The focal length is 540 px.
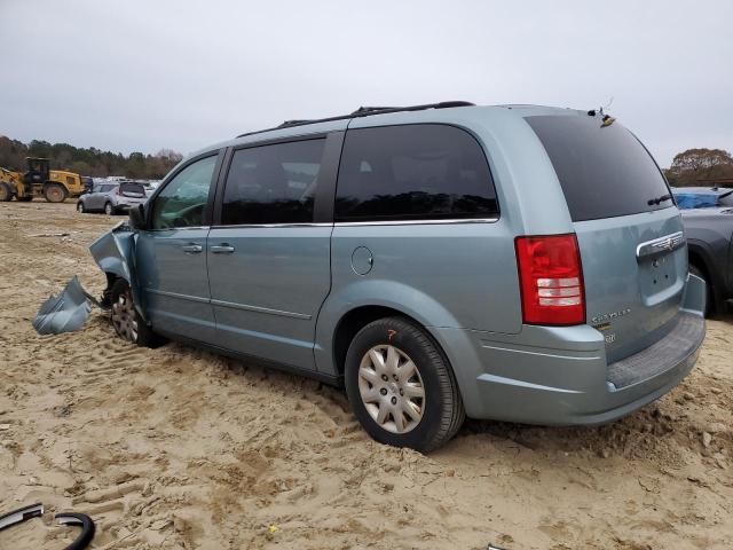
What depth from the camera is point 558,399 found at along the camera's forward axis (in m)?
2.36

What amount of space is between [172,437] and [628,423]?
264cm

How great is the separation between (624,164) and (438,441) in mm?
1751

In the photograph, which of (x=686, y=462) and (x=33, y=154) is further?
(x=33, y=154)

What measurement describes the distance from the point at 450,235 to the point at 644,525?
1.49m

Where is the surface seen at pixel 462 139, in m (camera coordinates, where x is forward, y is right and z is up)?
(2.64, 0.46, 0.66)

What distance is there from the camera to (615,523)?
2.33 m

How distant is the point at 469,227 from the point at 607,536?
4.66 feet

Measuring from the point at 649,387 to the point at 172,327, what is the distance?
3.43 metres

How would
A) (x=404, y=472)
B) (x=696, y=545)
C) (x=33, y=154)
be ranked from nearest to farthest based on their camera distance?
(x=696, y=545) → (x=404, y=472) → (x=33, y=154)

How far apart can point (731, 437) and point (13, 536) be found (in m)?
3.58

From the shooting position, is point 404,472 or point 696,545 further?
point 404,472

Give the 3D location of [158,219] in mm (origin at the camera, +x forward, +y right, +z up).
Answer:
(4426, -1691, 452)

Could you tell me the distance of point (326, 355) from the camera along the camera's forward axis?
3164 millimetres

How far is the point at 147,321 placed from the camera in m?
4.65

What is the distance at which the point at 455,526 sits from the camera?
2297mm

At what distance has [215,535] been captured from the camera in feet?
7.46

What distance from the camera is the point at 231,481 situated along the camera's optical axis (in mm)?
2664

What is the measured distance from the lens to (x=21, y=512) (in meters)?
2.39

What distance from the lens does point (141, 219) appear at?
448cm

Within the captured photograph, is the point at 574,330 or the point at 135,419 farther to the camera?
the point at 135,419

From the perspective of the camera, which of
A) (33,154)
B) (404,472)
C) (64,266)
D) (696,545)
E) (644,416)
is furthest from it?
(33,154)

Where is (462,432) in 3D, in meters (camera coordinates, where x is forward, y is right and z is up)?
(3.08, 0.54, -0.89)
